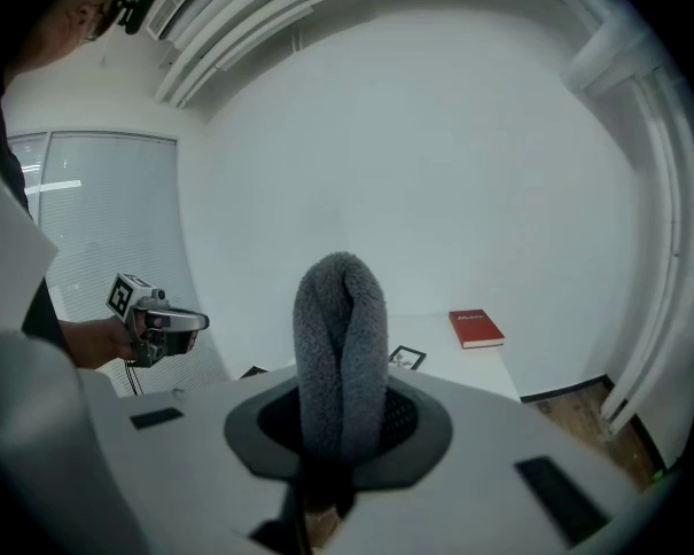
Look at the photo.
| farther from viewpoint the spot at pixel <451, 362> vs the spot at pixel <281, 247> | spot at pixel <281, 247> |
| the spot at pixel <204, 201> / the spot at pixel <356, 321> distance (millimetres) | 1737 |
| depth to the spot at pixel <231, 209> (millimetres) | 1110 |
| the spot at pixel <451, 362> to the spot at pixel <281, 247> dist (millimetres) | 1061 |
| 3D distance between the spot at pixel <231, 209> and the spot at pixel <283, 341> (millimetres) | 1070 |
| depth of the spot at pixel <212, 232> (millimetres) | 1182 |
